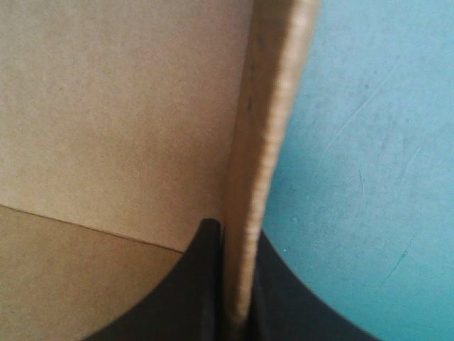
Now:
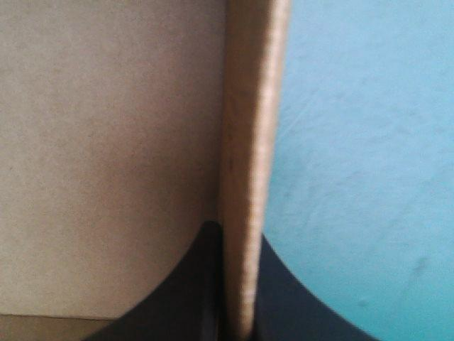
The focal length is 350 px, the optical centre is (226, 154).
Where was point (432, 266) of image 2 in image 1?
out of view
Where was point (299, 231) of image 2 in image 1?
[419, 178]
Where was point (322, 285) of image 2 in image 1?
[442, 232]
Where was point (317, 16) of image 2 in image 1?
out of view
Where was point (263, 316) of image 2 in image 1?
on the gripper
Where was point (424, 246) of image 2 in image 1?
out of view
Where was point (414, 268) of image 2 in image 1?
out of view
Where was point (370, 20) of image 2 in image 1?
out of view
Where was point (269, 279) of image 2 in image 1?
on the gripper
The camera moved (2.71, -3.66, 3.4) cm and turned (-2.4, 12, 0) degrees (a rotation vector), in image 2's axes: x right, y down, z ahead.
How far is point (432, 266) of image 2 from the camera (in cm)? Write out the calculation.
Same point in image 1: out of view, so can't triangulate
Depth by eye ≈ 20.5 cm
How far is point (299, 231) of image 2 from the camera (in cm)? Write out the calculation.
Same point in image 1: (419, 178)
Lens distortion: small
With the camera's turn undone = (419, 178) rotated by (2.4, -12, 0) degrees = (332, 162)
Parallax in y = 162 − 231 = -69 px
Pixels from centre = 162 − 154 = 8 px
Depth = (focal length × move down − pixels from centre × move ahead) ÷ parallax = (350 × (-3.66) − 8 × 3.4) ÷ (-69) = (-1281 − 27.2) ÷ (-69) = -1308.2 ÷ (-69) = 19.0 cm
